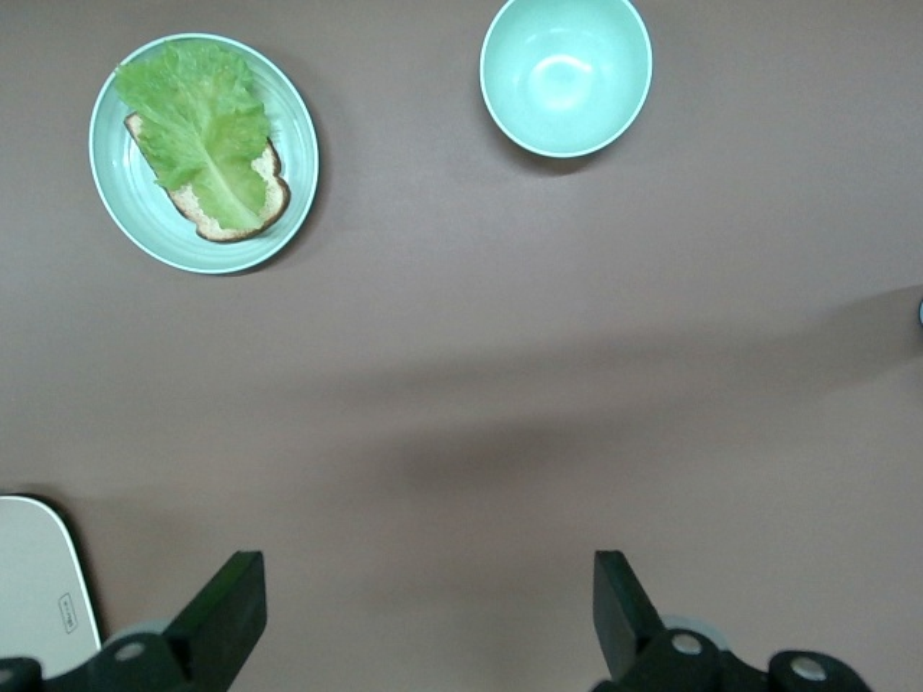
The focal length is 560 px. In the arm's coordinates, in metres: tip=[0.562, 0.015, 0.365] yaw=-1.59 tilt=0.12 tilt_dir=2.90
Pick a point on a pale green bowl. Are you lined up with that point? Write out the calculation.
Pale green bowl: at (566, 64)
Where the gripper would land: (465, 339)
Gap right in the picture ≈ 0.090 m
Gap up in the picture ≈ 0.238 m
Picture right, in the arm's axes = (cos(yaw), sin(yaw)) = (cos(-1.59), sin(-1.59)) = (-0.019, -1.000)
Picture up, in the arm's axes = (-sin(yaw), cos(yaw)) = (1.000, -0.019)
Move = gap right × picture right + gap up × picture up = 0.090 × (-0.019, -1.000) + 0.238 × (1.000, -0.019) = (0.236, -0.095) m
Goal = tip + move = (0.562, 0.015) + (0.236, -0.095) = (0.798, -0.080) m
Length of the move = √(0.236² + (-0.095)²) = 0.254 m
Lined up (within 0.02 m)? 0.254 ≥ 0.02, so no
